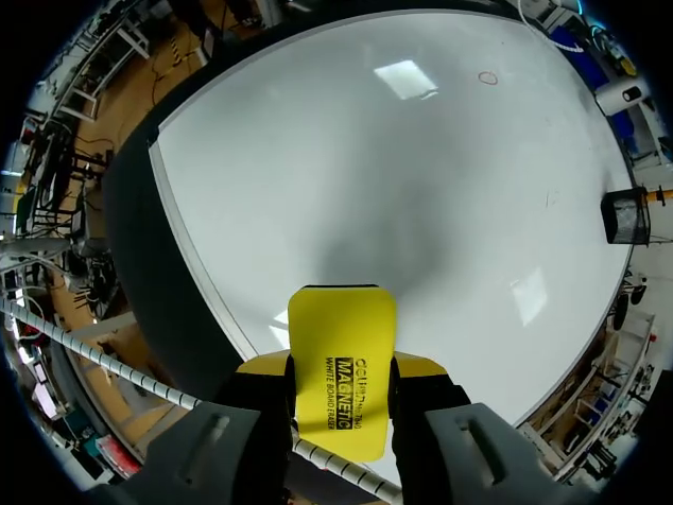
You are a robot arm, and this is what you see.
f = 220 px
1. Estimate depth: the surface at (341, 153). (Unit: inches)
6.6
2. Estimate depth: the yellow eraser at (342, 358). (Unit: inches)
3.4
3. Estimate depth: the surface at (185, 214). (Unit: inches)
6.8
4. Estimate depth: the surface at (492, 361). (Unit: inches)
6.4
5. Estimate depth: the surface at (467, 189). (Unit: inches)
6.4
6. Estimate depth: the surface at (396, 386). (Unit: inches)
2.9
